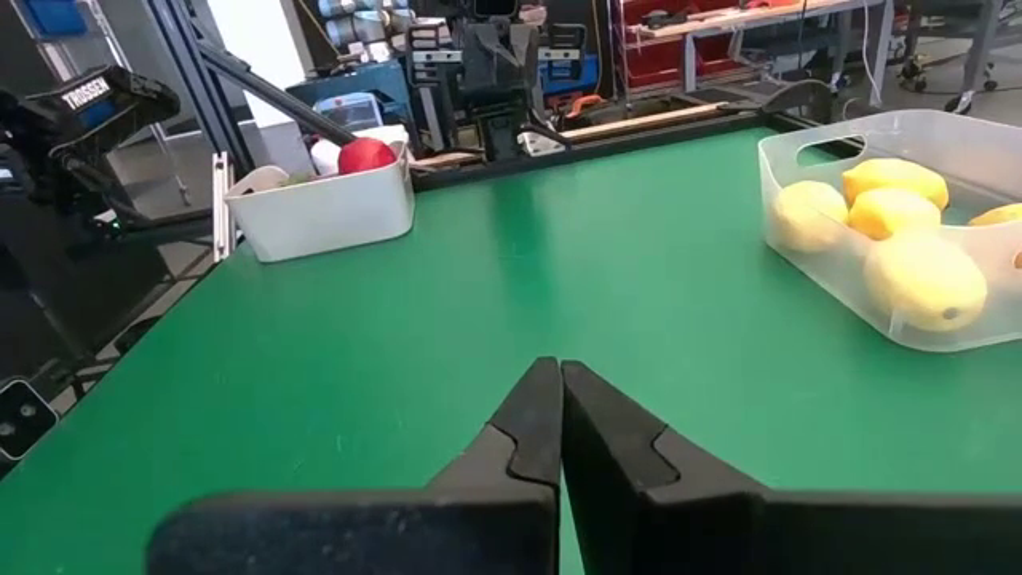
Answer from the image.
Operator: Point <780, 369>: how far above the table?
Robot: It's 0.0 centimeters up.
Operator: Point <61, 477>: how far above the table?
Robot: Its height is 0.0 centimeters.
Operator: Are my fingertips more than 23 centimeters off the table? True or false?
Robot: False
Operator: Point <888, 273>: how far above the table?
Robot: Its height is 4.5 centimeters.
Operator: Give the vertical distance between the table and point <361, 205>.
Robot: Its height is 4.4 centimeters.
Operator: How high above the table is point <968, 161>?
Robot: Its height is 5.5 centimeters.
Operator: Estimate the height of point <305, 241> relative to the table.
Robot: Its height is 1.6 centimeters.
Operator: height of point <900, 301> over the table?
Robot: Its height is 3.2 centimeters.
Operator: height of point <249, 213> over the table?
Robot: Its height is 5.9 centimeters.
